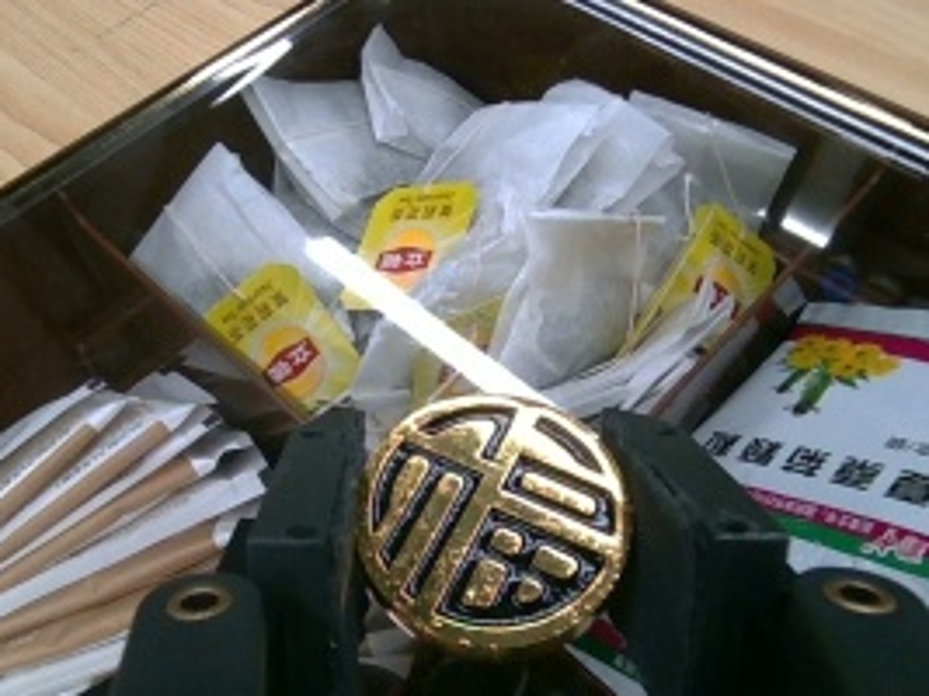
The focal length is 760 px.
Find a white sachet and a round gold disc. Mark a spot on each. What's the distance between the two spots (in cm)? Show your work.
White sachet: at (311, 116), depth ≈ 17.9 cm
Round gold disc: at (492, 527), depth ≈ 8.5 cm
Offset across the image ≈ 9.0 cm
Depth offset = 17.9 − 8.5 = 9.4 cm
Straight-line distance = √(offset across the image² + depth offset²) = √(9.0² + 9.4²) = 13.0 cm
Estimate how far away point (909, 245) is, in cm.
16.0
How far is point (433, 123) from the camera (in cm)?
18.5
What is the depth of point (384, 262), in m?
0.163
